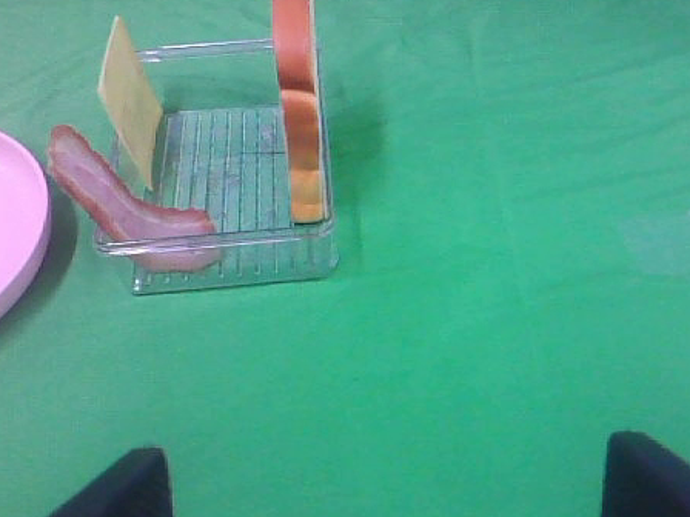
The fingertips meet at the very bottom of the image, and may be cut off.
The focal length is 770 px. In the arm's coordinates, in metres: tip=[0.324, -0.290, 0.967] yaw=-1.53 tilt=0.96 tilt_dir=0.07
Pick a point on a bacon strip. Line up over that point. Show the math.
Bacon strip: at (77, 168)
Going straight down, the gripper lands: below the image
Error right in the image ≈ -0.161 m
Error up in the image ≈ 0.248 m
Image right, in the arm's axes = (cos(yaw), sin(yaw)) = (cos(-1.53), sin(-1.53)) = (0.041, -0.999)
Image up, in the arm's axes = (-sin(yaw), cos(yaw)) = (0.999, 0.041)
Move = error right × image right + error up × image up = -0.161 × (0.041, -0.999) + 0.248 × (0.999, 0.041) = (0.241, 0.171) m
Target = tip + move = (0.324, -0.290) + (0.241, 0.171) = (0.565, -0.119) m
Distance to move = √(0.241² + 0.171²) = 0.296 m
Lined up before the move (within 0.02 m)? 0.296 ≥ 0.02, so no
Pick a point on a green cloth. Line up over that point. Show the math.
Green cloth: at (590, 243)
Going straight down, the gripper lands: below the image
Error right in the image ≈ 0.129 m
Error up in the image ≈ 0.248 m
Image right, in the arm's axes = (cos(yaw), sin(yaw)) = (cos(-1.53), sin(-1.53)) = (0.041, -0.999)
Image up, in the arm's axes = (-sin(yaw), cos(yaw)) = (0.999, 0.041)
Move = error right × image right + error up × image up = 0.129 × (0.041, -0.999) + 0.248 × (0.999, 0.041) = (0.253, -0.119) m
Target = tip + move = (0.324, -0.290) + (0.253, -0.119) = (0.577, -0.409) m
Distance to move = √(0.253² + (-0.119)²) = 0.280 m
Lined up before the move (within 0.02 m)? 0.280 ≥ 0.02, so no
